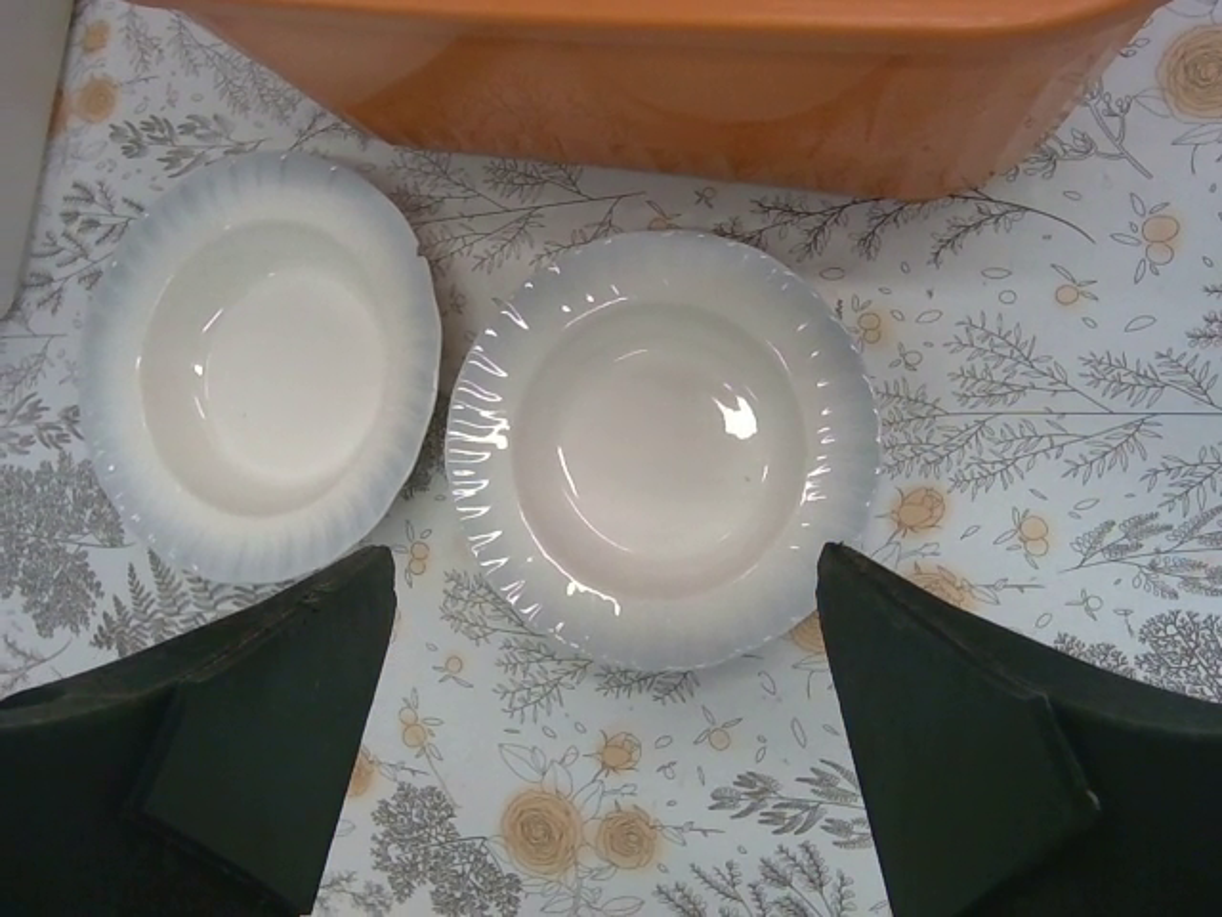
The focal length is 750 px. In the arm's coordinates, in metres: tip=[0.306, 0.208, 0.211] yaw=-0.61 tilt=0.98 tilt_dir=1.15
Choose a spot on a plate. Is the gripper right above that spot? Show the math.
Plate: at (663, 428)
Spot straight below the gripper: (721, 544)
Gap right in the image ≈ -0.026 m
Gap up in the image ≈ 0.051 m
Image right, in the arm's axes = (cos(yaw), sin(yaw)) = (cos(-0.61), sin(-0.61)) = (0.820, -0.573)
Image up, in the arm's axes = (-sin(yaw), cos(yaw)) = (0.573, 0.820)
Move = gap right * image right + gap up * image up = -0.026 * (0.820, -0.573) + 0.051 * (0.573, 0.820) = (0.008, 0.057) m
Goal = tip + move = (0.306, 0.208) + (0.008, 0.057) = (0.314, 0.265) m
Length of the move = sqrt(0.008^2 + 0.057^2) = 0.058 m
Lined up (within 0.02 m)? 0.058 >= 0.02, so no
